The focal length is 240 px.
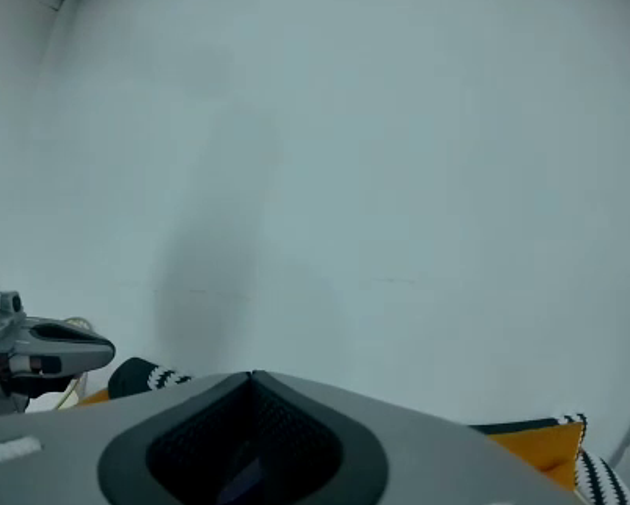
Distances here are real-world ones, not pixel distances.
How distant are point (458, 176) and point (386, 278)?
0.332 metres

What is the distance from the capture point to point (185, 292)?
0.724m

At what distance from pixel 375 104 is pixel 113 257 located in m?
1.100

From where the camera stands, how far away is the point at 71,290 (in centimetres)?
81.0

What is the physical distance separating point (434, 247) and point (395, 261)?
11.1 centimetres

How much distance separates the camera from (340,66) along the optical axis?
0.607m

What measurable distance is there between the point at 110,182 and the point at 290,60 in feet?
2.756

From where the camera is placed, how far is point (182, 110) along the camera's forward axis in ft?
2.204

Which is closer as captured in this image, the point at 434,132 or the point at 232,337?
the point at 434,132

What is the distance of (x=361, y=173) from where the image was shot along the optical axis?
63.0 cm

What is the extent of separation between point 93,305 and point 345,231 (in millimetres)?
1172

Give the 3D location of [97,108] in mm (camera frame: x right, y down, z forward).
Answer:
(-961, -702, 711)

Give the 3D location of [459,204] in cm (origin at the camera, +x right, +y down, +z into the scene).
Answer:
(38.7, -12.5, 60.6)

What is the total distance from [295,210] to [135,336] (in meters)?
0.846

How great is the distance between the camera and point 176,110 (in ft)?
2.215

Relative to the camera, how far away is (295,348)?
0.692 m

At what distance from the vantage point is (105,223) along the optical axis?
0.750 meters

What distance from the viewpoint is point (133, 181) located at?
28.24 inches

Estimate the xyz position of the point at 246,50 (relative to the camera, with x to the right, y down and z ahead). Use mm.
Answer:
(-189, -675, 631)

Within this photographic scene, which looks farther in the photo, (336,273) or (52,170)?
(52,170)
